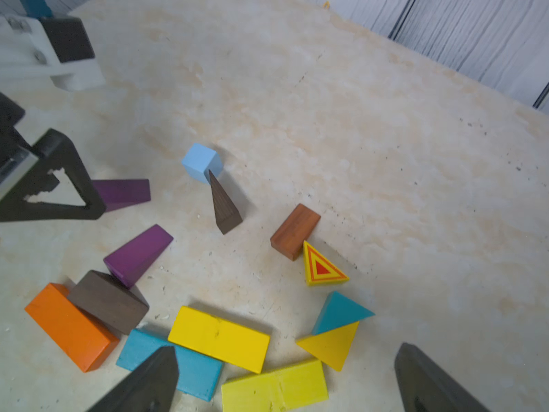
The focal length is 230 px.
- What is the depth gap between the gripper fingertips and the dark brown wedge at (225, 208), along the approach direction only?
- The axial distance from the jaws to the dark brown wedge at (225, 208) is 15.3 cm.
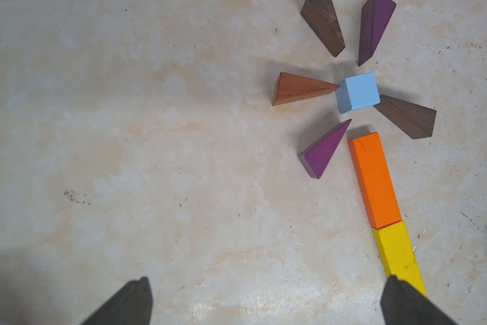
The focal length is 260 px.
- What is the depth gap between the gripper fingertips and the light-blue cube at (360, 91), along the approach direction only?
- The axial distance from the jaws to the light-blue cube at (360, 91) is 18.1 cm.
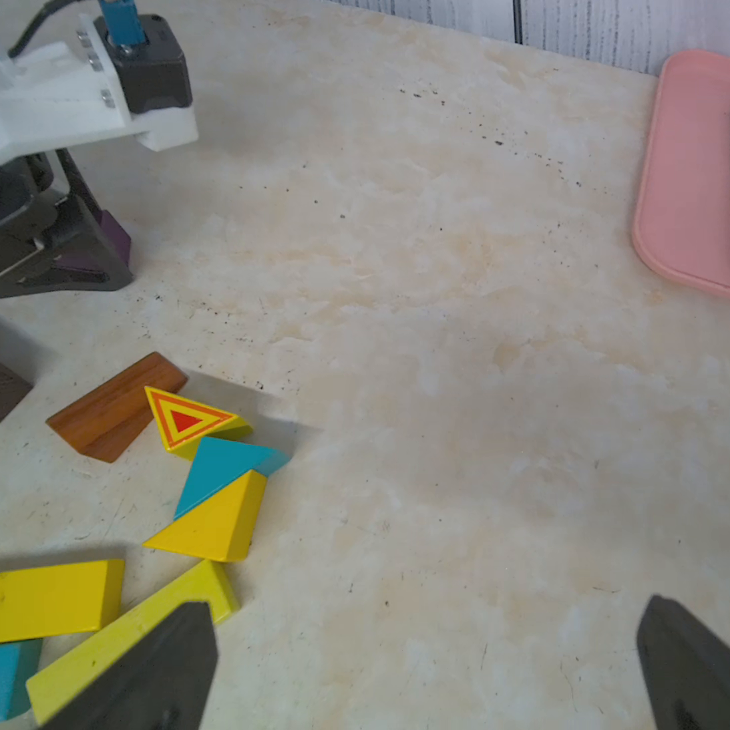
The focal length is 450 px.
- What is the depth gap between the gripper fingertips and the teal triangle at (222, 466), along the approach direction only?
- The axial distance from the jaws to the teal triangle at (222, 466) is 11.7 cm.
